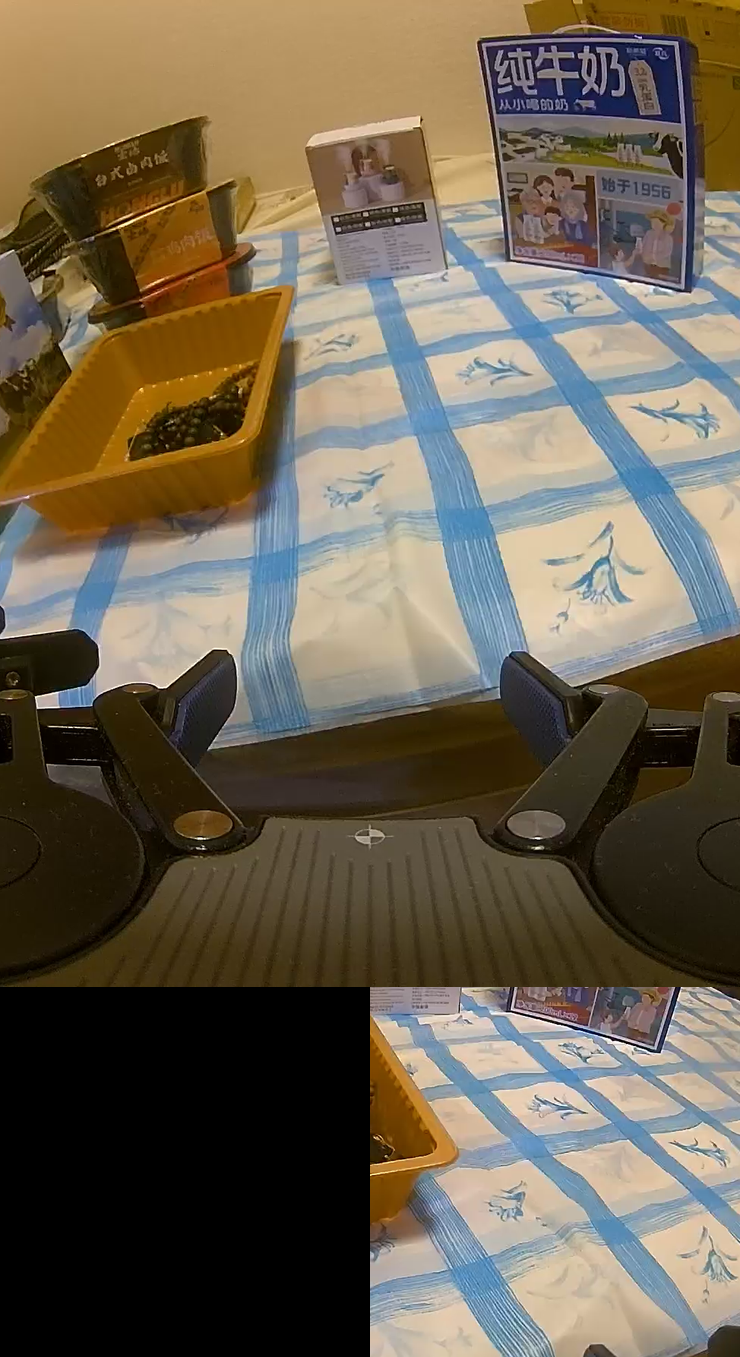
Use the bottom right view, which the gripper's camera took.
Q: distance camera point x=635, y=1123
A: Roughly 0.515 m.
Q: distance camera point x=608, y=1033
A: Roughly 0.708 m.
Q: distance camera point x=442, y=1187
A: Roughly 0.368 m.
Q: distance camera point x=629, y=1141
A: Roughly 0.483 m.
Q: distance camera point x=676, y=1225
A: Roughly 0.396 m.
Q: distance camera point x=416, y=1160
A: Roughly 0.291 m.
